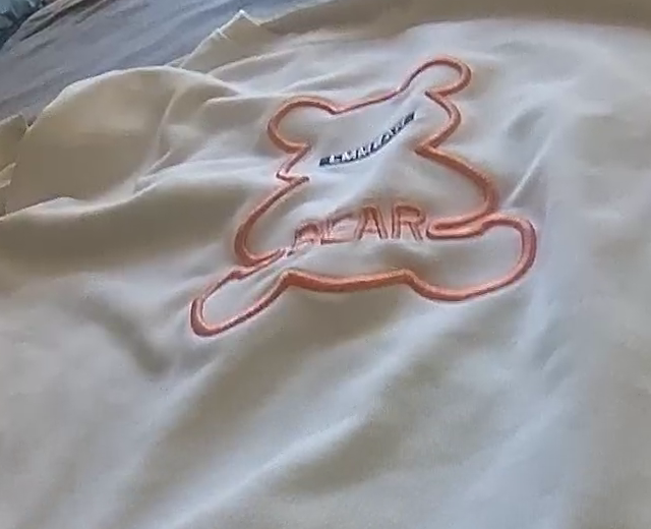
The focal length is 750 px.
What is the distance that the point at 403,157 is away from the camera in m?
0.326

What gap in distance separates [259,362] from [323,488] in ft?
0.211

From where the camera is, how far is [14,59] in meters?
0.930

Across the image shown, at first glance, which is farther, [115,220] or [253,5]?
[253,5]

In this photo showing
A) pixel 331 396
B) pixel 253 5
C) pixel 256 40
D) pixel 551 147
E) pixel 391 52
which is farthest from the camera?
pixel 253 5

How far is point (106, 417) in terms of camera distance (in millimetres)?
289

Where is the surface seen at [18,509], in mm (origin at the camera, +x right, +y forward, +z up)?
(-124, 274, -91)

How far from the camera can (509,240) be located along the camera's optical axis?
0.901 ft

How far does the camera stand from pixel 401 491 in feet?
0.681

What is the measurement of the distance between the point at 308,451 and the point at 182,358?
0.267ft

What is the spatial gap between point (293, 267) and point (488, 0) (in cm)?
23.7

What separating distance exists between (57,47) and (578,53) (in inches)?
26.94

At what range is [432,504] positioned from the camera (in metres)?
0.201

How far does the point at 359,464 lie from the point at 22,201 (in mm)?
317

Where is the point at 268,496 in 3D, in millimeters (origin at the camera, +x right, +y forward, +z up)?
(-18, 221, -70)

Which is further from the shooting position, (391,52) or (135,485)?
(391,52)

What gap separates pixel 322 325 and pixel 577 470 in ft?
0.372

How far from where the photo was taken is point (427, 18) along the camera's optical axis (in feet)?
1.481

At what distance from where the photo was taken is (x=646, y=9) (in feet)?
1.177

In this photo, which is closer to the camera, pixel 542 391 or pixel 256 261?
pixel 542 391

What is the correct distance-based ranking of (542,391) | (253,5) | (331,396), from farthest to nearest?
(253,5)
(331,396)
(542,391)

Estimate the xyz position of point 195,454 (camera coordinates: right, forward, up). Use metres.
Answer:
(-0.045, 0.253, -0.064)

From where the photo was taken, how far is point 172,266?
0.346m
